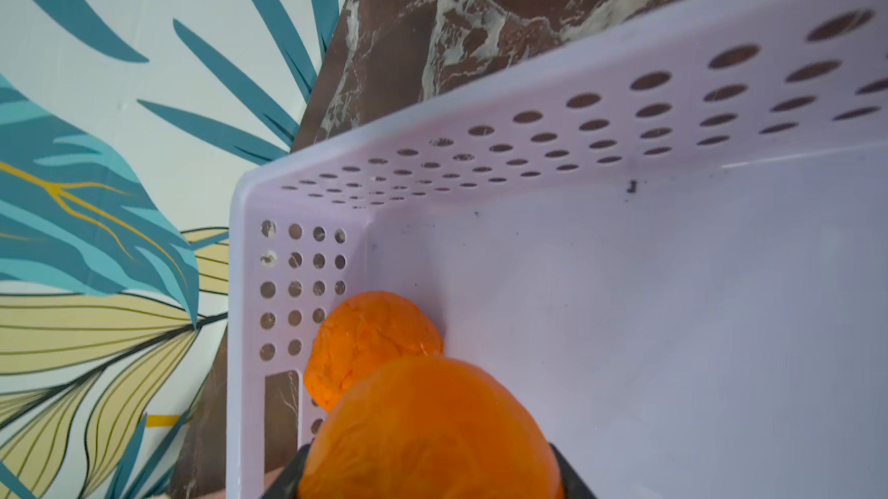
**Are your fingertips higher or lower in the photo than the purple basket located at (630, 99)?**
Lower.

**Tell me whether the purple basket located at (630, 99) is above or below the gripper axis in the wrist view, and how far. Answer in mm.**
Up 85 mm.

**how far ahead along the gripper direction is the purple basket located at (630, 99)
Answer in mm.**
34 mm.

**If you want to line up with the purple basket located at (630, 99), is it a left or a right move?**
Right.

